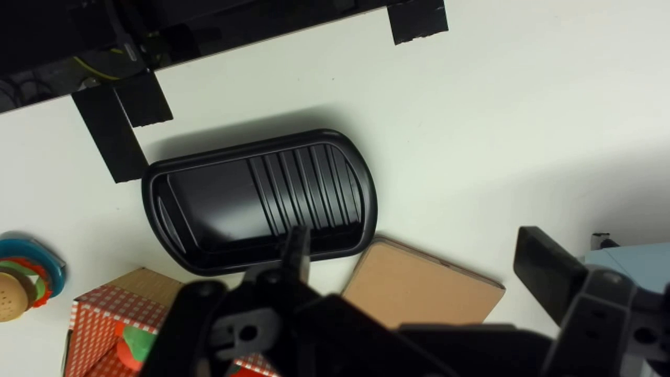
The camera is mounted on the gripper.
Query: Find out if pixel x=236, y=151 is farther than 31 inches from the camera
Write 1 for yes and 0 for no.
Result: 0
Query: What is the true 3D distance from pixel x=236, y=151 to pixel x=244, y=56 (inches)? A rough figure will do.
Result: 4
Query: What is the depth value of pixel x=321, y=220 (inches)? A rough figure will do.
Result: 18
